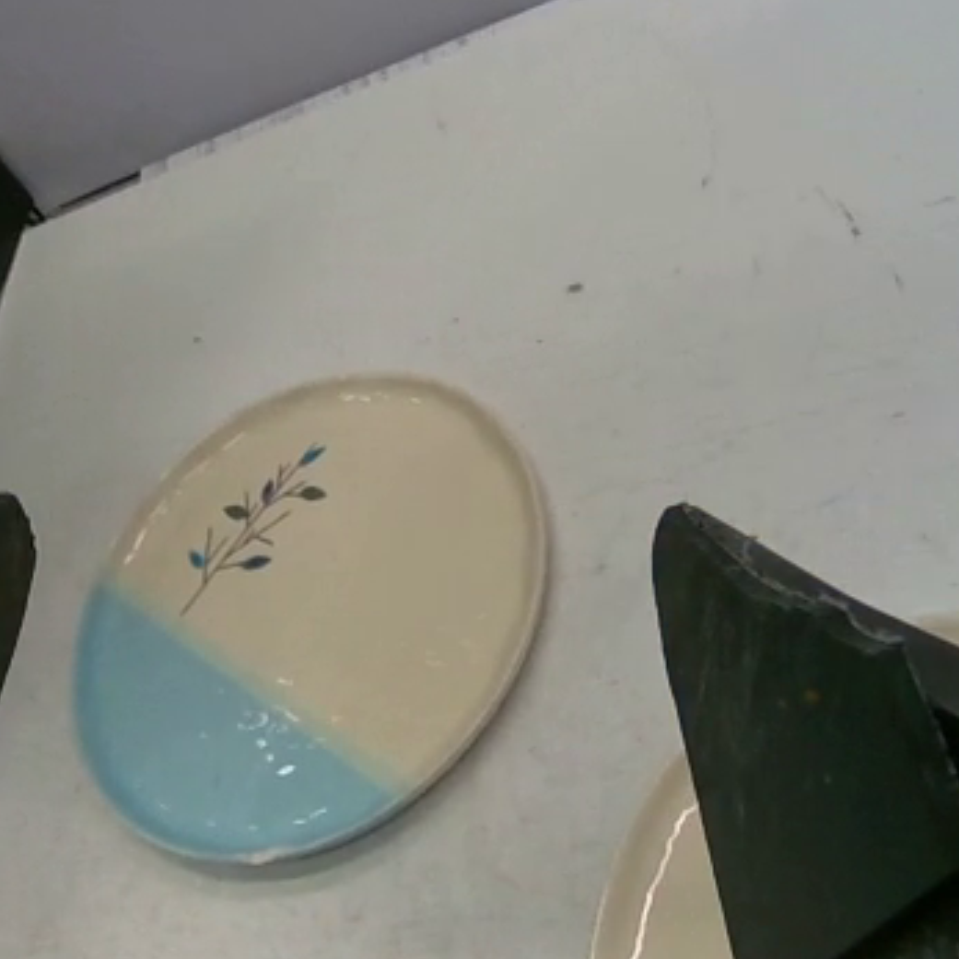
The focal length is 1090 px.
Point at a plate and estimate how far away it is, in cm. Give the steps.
Position in the image: (316, 609)
Endpoints: (120, 811), (501, 430)
Span in the image = sqrt((501 - 120)**2 + (811 - 430)**2) = 539 px
True span ~ 20.3 cm
Distance = focal length * true span / span in the image = 1090 * 20.3 / 539 = 41.1 cm
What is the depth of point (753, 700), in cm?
11.1
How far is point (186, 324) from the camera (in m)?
0.585
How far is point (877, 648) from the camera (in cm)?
9.2
